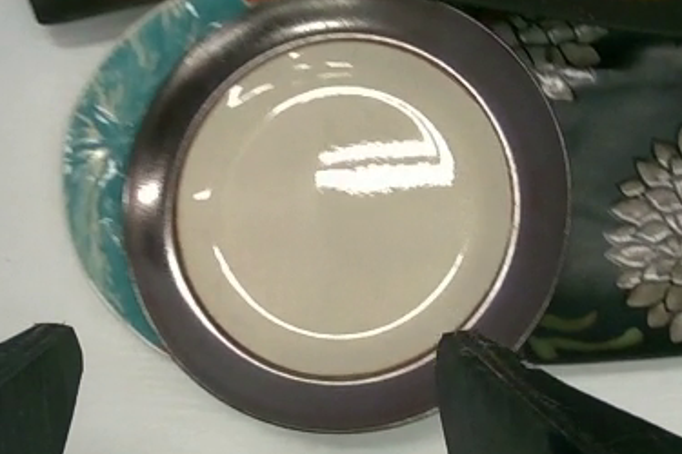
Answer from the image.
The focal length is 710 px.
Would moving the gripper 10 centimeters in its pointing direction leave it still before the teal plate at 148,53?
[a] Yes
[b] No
[a]
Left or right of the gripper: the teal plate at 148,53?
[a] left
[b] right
[a]
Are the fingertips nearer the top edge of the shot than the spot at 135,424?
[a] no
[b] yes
[b]
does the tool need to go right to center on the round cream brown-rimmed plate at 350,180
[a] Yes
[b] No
[a]
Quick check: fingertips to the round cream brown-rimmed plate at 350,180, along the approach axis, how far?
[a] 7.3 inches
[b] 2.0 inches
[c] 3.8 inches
[a]
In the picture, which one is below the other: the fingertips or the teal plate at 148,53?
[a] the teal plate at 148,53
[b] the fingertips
[b]
